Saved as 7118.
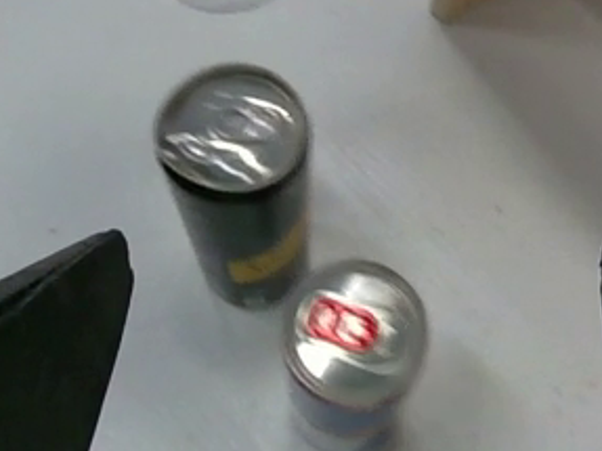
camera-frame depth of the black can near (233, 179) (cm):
30
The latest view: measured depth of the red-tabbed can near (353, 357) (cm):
28
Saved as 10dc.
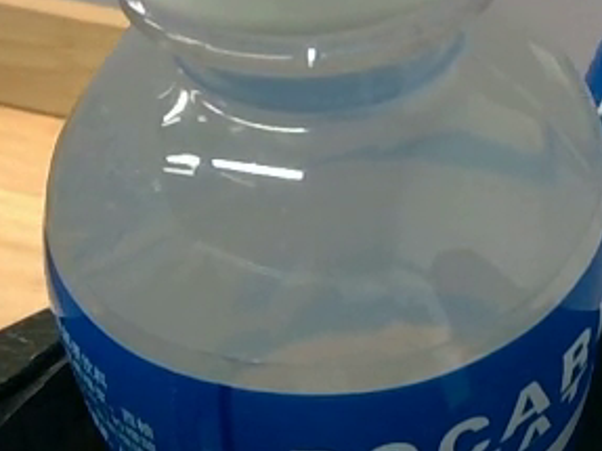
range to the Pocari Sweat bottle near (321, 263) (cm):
7
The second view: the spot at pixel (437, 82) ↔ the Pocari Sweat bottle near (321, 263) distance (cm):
2
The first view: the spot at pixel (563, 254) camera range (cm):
44
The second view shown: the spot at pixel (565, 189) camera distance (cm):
8
